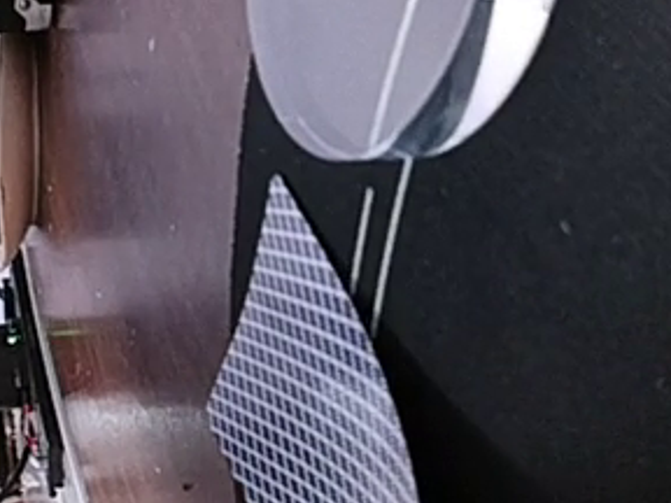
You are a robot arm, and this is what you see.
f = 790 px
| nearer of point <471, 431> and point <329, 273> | point <471, 431> |
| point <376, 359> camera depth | 10.4cm |
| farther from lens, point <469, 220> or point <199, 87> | point <199, 87> |
